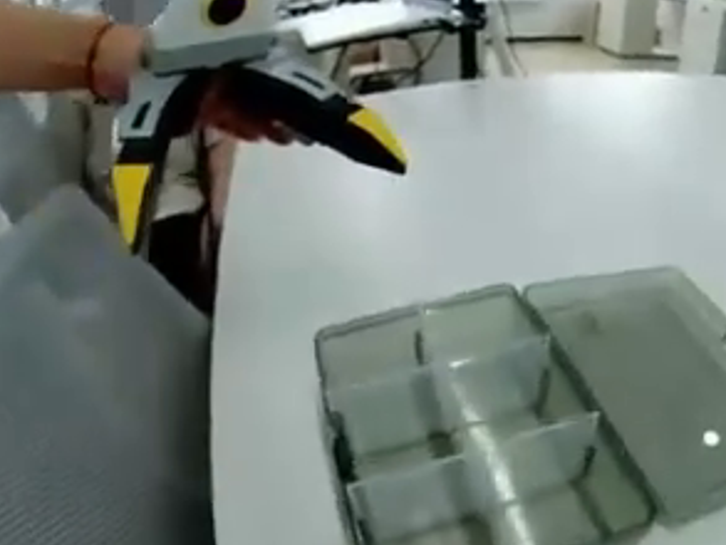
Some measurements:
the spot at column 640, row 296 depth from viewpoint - 29.1 centimeters.
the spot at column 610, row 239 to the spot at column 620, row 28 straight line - 459.8 centimeters.
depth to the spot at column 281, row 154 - 66.6 centimeters.
